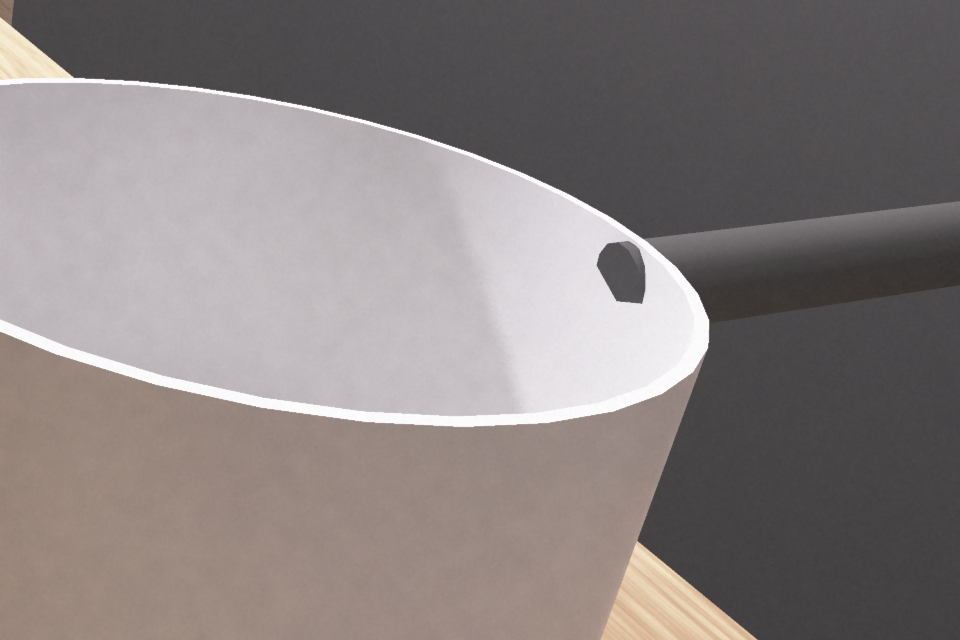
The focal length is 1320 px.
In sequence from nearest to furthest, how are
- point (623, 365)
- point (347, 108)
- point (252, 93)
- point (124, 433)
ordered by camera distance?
point (124, 433)
point (623, 365)
point (347, 108)
point (252, 93)

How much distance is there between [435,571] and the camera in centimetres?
20.4

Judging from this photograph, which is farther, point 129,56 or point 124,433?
point 129,56

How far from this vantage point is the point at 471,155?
333mm

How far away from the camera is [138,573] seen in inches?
7.63

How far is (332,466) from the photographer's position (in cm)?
18.9

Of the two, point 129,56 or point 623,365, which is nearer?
point 623,365

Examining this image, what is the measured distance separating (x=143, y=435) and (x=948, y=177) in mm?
538

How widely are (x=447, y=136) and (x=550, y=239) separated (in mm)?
634

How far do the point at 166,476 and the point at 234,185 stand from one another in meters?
0.164

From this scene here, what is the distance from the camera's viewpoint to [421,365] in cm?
35.1

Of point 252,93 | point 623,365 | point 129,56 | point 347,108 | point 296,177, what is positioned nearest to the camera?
point 623,365

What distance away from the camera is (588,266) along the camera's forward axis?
0.314 m

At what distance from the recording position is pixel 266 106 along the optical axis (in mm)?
334

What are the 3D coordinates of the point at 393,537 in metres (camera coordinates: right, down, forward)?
(-0.013, 0.033, 0.197)

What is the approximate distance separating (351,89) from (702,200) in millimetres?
375

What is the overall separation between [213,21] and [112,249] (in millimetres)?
923

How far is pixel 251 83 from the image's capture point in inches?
45.63

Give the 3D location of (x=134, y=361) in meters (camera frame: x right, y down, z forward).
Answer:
(-0.091, 0.011, 0.349)

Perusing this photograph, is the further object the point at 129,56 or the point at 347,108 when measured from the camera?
the point at 129,56

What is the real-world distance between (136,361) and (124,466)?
0.168 metres

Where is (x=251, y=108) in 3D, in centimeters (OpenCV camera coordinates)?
(-5.8, -5.3, 33.3)

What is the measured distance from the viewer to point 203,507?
0.621 feet
